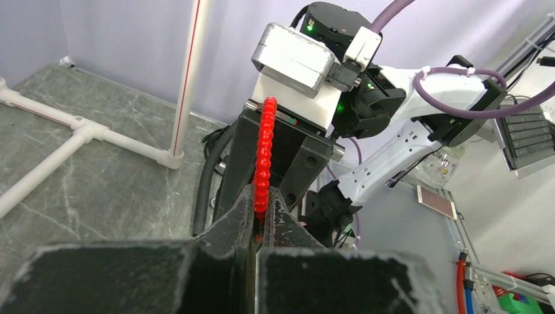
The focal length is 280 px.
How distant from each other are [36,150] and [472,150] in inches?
51.27

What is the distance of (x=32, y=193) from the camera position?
0.495 meters

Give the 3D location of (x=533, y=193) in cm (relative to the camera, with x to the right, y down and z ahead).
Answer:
(117.8, 16.2, 128.4)

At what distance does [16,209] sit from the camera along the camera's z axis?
470 millimetres

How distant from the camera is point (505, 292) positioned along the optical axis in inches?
30.60

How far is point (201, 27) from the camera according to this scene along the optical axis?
407 millimetres

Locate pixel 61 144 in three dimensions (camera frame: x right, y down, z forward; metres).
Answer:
(-0.444, -0.029, 0.576)

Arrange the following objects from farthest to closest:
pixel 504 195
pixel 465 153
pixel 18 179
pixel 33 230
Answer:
pixel 504 195 → pixel 465 153 → pixel 18 179 → pixel 33 230

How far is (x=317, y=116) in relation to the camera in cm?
19.8

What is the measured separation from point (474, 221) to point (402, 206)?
36.02 inches

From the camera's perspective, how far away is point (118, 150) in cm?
62.0

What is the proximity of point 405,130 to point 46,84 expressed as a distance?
80.7 cm

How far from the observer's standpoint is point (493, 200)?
1350 mm

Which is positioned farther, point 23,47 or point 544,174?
point 544,174

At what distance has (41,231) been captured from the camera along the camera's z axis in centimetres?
46.2

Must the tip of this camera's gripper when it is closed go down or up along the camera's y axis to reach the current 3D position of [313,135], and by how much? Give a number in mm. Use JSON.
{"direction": "up", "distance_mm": 33}

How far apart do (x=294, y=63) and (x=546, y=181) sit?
1586mm

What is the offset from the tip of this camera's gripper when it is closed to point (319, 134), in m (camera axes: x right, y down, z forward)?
(0.037, -0.035, 0.052)

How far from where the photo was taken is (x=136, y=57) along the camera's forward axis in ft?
2.459

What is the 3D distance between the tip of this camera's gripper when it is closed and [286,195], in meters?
0.058

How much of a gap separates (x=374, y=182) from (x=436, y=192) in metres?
0.580

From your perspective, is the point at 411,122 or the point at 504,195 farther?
the point at 504,195

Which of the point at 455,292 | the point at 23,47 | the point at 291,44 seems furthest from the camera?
the point at 455,292

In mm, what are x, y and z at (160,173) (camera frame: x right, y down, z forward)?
(-258, 32, 622)

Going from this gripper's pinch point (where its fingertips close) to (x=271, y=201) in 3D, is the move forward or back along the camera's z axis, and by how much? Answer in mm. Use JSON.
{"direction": "back", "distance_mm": 32}

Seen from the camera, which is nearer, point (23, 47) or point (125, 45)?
point (23, 47)

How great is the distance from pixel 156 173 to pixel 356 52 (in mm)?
559
